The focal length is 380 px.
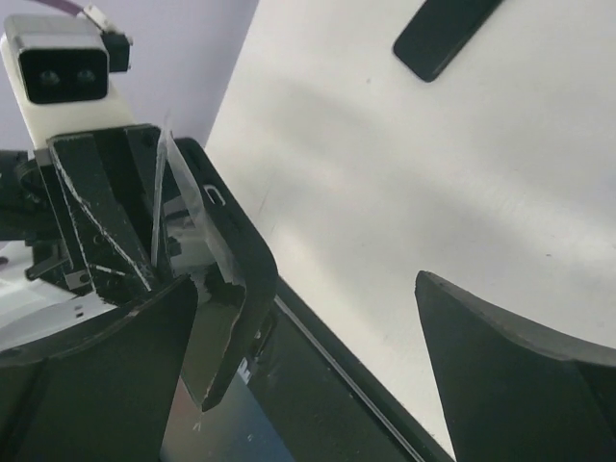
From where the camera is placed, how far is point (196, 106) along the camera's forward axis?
28.52 inches

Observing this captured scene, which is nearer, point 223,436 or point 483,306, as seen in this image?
point 483,306

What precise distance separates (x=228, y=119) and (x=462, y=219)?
43.7 cm

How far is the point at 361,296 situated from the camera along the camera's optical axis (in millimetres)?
416

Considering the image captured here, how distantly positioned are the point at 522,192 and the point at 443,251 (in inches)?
3.32

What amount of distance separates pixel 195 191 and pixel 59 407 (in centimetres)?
7.2

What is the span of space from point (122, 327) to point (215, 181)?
0.055m

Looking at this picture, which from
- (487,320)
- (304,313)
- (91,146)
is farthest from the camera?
(304,313)

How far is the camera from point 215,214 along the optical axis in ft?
0.387

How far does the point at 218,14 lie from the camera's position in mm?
660

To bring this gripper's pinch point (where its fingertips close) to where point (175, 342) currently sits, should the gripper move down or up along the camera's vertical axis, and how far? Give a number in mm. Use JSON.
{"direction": "down", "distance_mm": 18}

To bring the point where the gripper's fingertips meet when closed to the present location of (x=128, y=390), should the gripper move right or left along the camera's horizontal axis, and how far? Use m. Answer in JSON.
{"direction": "left", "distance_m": 0.044}

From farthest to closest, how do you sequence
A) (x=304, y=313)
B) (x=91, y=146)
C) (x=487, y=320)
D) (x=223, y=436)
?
(x=223, y=436) → (x=304, y=313) → (x=91, y=146) → (x=487, y=320)

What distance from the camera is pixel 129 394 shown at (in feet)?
0.308

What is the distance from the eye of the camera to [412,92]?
0.391m

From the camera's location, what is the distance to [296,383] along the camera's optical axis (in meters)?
0.469

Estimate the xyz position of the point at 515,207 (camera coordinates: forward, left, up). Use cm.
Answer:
(31.5, -17.5, 2.4)

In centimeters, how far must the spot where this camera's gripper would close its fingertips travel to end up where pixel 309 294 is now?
32.6

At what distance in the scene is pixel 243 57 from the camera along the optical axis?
61.6 cm

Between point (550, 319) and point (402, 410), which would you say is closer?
point (550, 319)

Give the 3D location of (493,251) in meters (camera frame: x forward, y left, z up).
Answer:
(0.325, -0.160, -0.013)

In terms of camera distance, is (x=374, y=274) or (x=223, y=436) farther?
(x=223, y=436)

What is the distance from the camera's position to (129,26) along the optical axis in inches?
23.20

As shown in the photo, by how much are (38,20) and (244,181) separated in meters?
0.397

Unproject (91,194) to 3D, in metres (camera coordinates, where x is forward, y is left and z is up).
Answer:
(0.202, 0.117, 0.022)

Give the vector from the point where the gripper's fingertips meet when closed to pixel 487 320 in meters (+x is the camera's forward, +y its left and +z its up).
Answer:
(-0.057, -0.046, -0.003)

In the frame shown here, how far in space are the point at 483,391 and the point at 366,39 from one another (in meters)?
0.439
